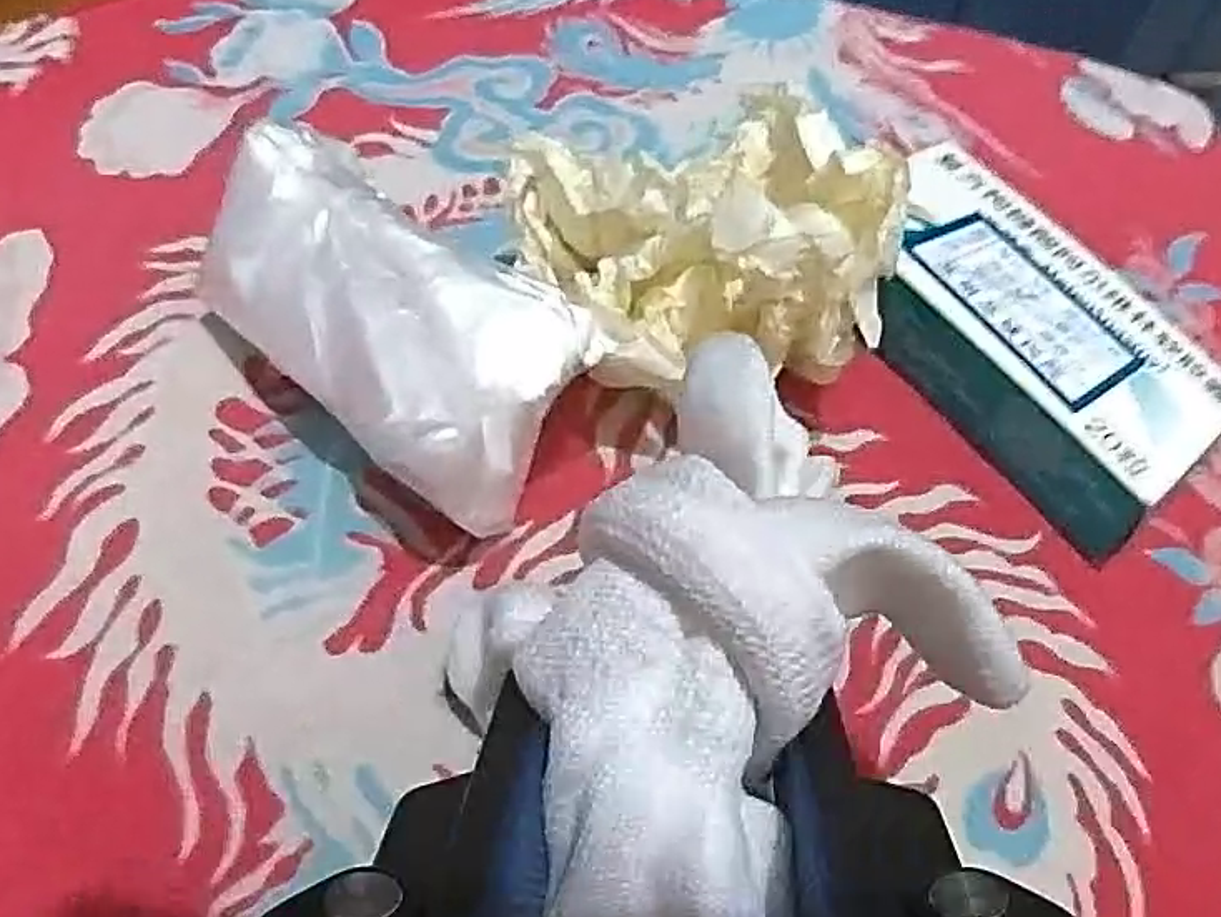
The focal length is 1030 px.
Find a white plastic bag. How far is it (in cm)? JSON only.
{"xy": [444, 358], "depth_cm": 14.2}
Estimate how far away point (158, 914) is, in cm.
11.2
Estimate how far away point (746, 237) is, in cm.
15.5
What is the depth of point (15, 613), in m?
0.132
